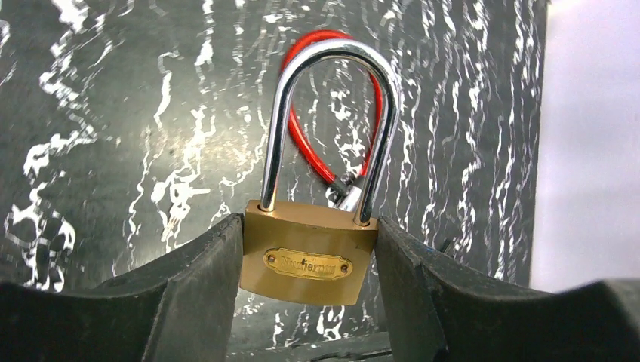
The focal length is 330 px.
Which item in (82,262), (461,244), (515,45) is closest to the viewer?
(82,262)

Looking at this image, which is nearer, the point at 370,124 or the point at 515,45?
the point at 370,124

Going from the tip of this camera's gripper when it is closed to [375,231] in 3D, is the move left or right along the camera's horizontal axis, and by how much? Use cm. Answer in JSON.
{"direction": "right", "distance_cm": 2.8}

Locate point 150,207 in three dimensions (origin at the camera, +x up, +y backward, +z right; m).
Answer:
(-0.025, -0.342, -0.172)

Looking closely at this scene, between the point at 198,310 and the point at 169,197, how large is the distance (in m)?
0.290

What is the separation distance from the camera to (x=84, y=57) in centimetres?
31.3

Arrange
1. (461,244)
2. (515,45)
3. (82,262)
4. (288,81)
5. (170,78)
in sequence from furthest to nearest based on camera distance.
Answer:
(515,45), (461,244), (170,78), (82,262), (288,81)

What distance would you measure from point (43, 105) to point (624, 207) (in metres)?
0.899

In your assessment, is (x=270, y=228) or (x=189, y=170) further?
(x=189, y=170)

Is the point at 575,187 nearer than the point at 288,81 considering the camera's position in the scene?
No

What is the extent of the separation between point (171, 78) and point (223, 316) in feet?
1.022

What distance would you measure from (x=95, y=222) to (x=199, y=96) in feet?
0.552

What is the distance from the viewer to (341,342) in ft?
1.518

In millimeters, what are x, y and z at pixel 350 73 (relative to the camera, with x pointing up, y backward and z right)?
(158, -466, 52)

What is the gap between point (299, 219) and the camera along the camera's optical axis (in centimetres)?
13.0

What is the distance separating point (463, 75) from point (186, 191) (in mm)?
514

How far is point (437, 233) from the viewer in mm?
557

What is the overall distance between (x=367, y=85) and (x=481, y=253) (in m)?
0.390

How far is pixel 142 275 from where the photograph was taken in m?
0.080

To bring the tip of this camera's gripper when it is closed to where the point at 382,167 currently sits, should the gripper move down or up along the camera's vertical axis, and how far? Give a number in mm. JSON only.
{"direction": "up", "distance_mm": 24}

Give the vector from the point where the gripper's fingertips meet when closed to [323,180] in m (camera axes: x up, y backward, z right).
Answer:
(0.022, -0.295, 0.015)

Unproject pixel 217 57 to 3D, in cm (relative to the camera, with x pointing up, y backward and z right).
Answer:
(14.6, -37.5, -11.1)

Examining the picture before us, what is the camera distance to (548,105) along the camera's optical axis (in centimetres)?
73.3

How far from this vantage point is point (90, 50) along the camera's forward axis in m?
0.315

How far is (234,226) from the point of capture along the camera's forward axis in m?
0.129

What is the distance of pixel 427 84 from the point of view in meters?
0.544

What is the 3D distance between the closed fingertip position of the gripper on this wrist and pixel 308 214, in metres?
0.015
